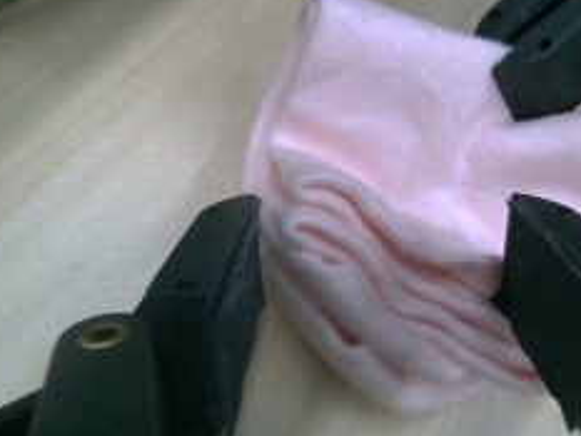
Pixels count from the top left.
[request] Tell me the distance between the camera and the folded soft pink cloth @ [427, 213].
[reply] Around 3.8 inches
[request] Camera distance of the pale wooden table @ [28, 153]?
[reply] Around 4.7 inches
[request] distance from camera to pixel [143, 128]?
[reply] Around 5.1 inches
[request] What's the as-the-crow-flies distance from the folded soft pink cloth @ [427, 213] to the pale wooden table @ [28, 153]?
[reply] Around 3.3 inches
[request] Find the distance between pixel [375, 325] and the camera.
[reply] Around 3.7 inches
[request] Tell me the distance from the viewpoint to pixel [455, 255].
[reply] Around 3.6 inches
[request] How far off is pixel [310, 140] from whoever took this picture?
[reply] Around 3.9 inches
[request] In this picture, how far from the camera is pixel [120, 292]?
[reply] Around 4.4 inches
